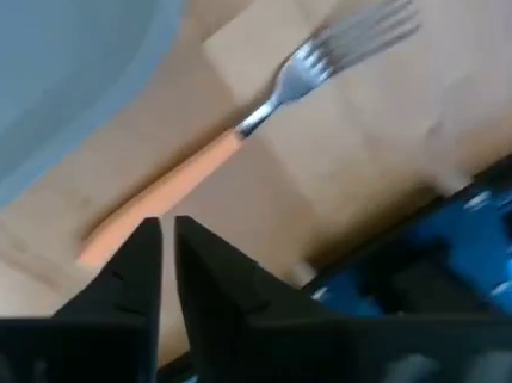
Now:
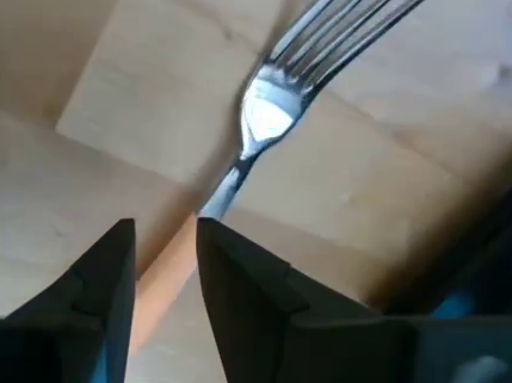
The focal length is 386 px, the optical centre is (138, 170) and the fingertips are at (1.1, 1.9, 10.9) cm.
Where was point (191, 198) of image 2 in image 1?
[235, 116]
